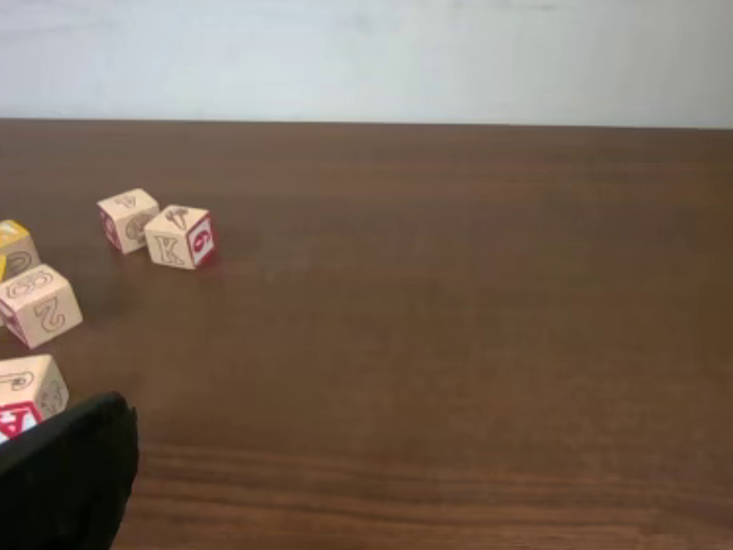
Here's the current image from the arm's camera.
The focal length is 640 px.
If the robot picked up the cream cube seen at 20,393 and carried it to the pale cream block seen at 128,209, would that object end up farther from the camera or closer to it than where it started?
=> Farther.
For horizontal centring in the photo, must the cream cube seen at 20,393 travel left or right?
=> Right.
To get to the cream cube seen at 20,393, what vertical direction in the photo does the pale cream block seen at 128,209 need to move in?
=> Down.
